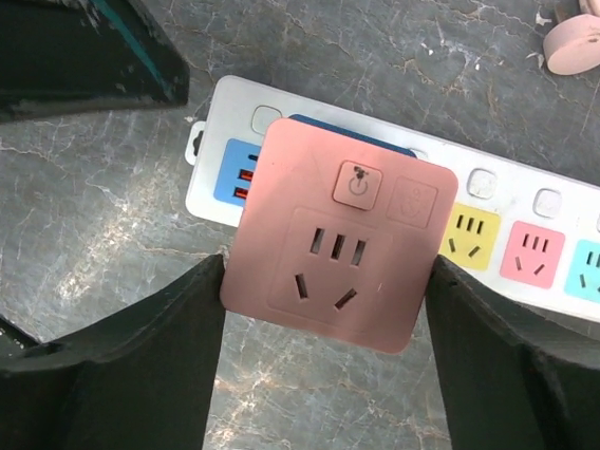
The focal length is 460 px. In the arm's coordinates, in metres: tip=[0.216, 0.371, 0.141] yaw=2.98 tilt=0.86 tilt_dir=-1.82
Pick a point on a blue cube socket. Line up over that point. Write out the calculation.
Blue cube socket: pixel (242, 152)
Where the gripper would land: (326, 264)
Error right in the image: about -0.036 m
Error up in the image: about 0.046 m
Image right, in the arm's axes = (cos(yaw), sin(yaw)) = (cos(2.98), sin(2.98)) = (-0.987, 0.161)
Image up, in the arm's axes = (-sin(yaw), cos(yaw)) = (-0.161, -0.987)
Move = error right * image right + error up * image up = -0.036 * (-0.987, 0.161) + 0.046 * (-0.161, -0.987) = (0.028, -0.051) m
Target = tip + move = (0.216, 0.371) + (0.028, -0.051) = (0.244, 0.320) m
Distance to move = sqrt(0.028^2 + (-0.051)^2) = 0.058 m
Lined up to begin with (within 0.02 m)? 0.058 >= 0.02, so no
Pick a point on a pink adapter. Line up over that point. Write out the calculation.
Pink adapter: pixel (348, 208)
Where the gripper would land: (326, 264)
Error right in the image: about 0.005 m
Error up in the image: about 0.018 m
Image right, in the arm's axes = (cos(yaw), sin(yaw)) = (cos(2.98), sin(2.98)) = (-0.987, 0.161)
Image up, in the arm's axes = (-sin(yaw), cos(yaw)) = (-0.161, -0.987)
Move = error right * image right + error up * image up = 0.005 * (-0.987, 0.161) + 0.018 * (-0.161, -0.987) = (-0.008, -0.017) m
Target = tip + move = (0.216, 0.371) + (-0.008, -0.017) = (0.208, 0.354) m
Distance to move = sqrt((-0.008)^2 + (-0.017)^2) = 0.019 m
Lined up to begin with (within 0.02 m)? 0.019 < 0.02, so yes
